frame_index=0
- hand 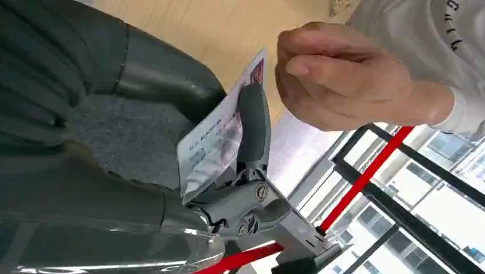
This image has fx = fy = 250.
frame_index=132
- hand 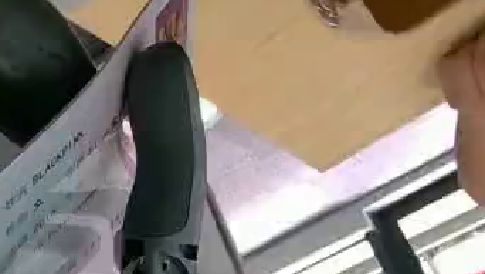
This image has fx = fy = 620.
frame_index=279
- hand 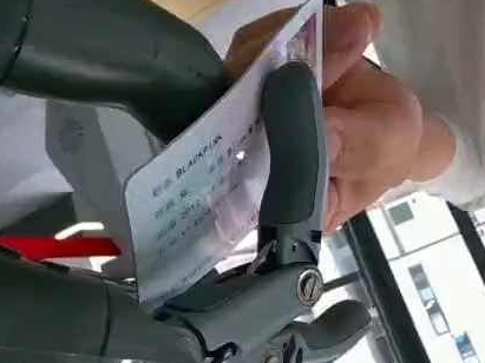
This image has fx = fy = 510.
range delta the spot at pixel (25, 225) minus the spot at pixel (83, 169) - 1.89 m
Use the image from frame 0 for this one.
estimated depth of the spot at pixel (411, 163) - 3.08 m
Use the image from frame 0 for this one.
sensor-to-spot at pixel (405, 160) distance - 3.12 m
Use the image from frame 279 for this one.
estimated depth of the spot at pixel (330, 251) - 3.73 m
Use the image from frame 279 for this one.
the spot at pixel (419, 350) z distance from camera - 3.23 m
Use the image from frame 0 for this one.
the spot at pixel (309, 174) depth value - 3.42 m
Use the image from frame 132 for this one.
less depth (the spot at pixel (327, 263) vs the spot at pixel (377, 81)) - the spot at pixel (377, 81)
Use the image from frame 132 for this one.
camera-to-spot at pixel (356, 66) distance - 0.55 m
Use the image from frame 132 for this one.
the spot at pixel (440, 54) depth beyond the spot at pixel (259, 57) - 0.14 m
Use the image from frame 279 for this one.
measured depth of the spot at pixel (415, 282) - 3.43 m
